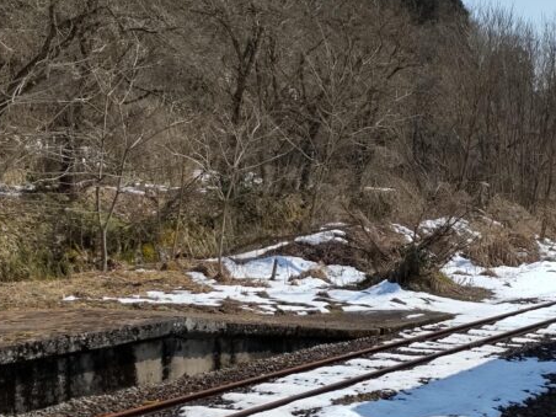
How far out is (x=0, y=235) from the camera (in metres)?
19.1

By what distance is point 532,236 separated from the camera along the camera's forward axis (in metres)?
27.6

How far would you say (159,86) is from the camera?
24659 millimetres

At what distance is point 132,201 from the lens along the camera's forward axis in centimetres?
2233

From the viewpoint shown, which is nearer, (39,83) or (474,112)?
(39,83)

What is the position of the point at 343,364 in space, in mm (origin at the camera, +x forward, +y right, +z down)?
(11207, 816, 1929)

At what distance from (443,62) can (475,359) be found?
1157 inches

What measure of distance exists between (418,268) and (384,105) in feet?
30.5

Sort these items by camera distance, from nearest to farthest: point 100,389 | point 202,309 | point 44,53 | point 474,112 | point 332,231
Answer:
1. point 100,389
2. point 202,309
3. point 44,53
4. point 332,231
5. point 474,112

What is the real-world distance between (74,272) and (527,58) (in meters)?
25.5

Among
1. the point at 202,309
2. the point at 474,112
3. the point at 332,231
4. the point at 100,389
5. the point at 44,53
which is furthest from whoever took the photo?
the point at 474,112

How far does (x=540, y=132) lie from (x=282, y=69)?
15.3m

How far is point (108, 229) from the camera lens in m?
21.4

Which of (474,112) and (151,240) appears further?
(474,112)

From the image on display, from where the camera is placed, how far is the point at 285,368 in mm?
11229

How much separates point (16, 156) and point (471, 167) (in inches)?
836

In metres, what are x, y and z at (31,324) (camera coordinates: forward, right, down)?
(13.18, -3.36, 1.61)

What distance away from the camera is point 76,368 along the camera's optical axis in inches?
466

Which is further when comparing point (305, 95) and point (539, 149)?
point (539, 149)

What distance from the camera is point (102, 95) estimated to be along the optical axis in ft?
68.2

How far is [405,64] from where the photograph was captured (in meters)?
28.7

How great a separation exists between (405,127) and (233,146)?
36.2 feet

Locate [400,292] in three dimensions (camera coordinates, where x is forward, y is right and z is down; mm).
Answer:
(19060, 2584, 1762)
